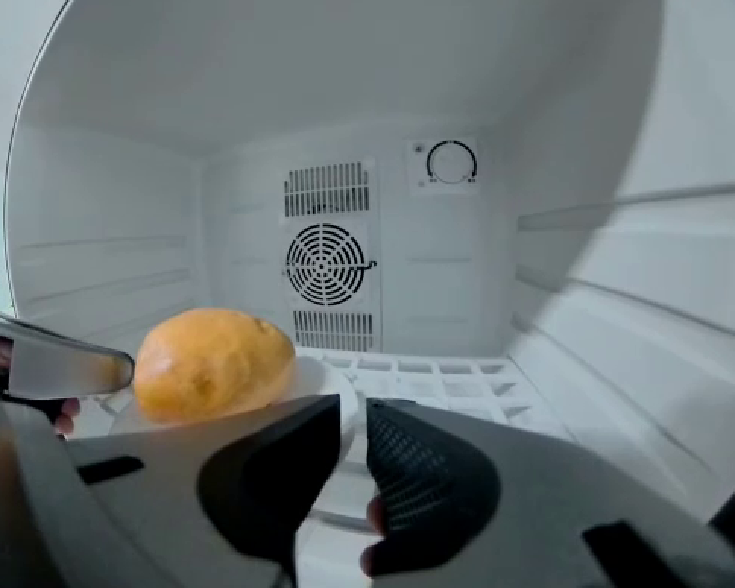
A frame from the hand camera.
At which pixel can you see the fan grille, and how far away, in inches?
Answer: (328,265), 8 inches
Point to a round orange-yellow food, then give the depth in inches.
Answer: (216,362), 4 inches
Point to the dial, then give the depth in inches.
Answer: (450,161), 7 inches
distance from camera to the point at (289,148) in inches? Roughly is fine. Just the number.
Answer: 8
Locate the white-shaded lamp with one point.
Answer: White-shaded lamp not found
